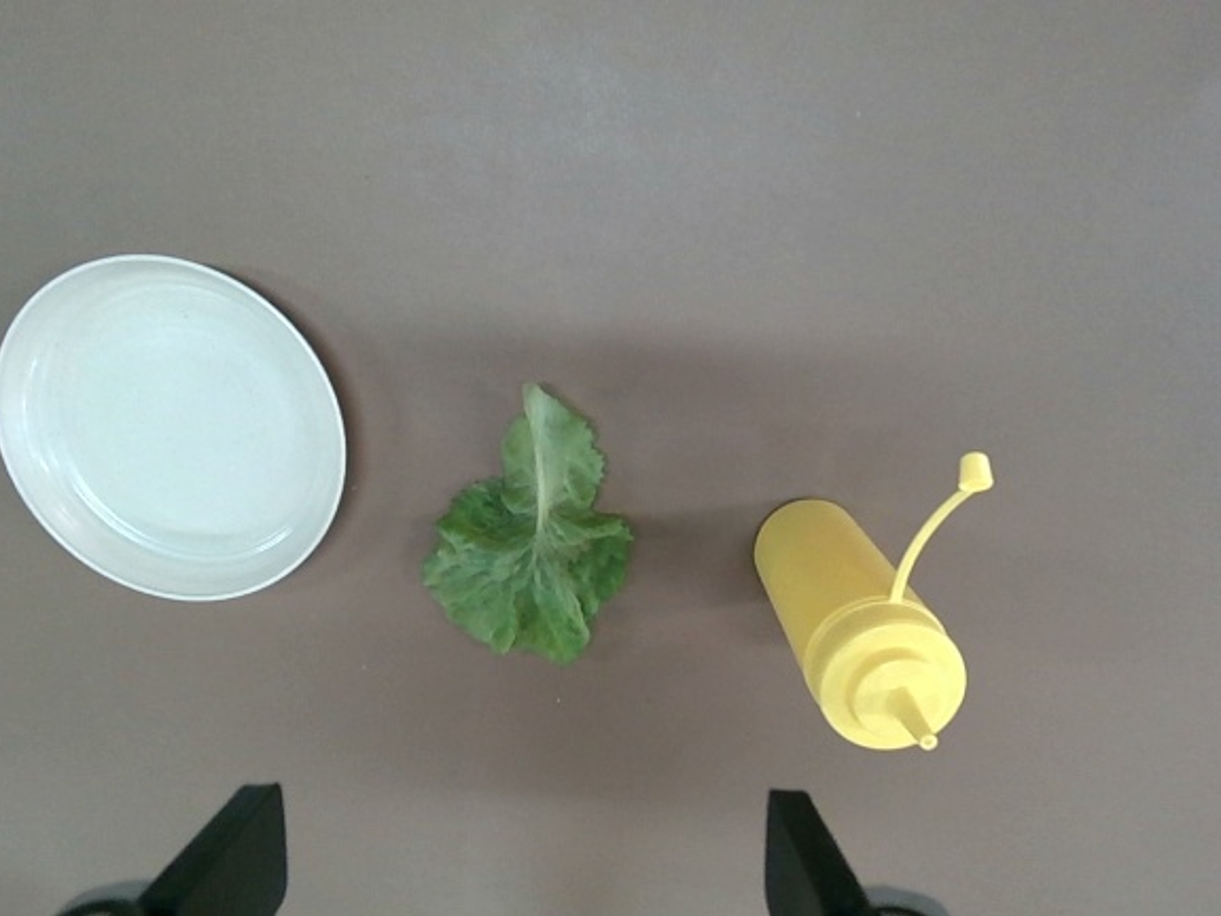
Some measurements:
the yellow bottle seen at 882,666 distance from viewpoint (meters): 0.331
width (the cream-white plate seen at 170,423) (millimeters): 201
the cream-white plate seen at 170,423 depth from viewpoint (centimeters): 47.4
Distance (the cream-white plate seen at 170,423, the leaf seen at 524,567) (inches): 8.7
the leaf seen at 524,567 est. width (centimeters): 10.9
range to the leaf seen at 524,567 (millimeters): 484
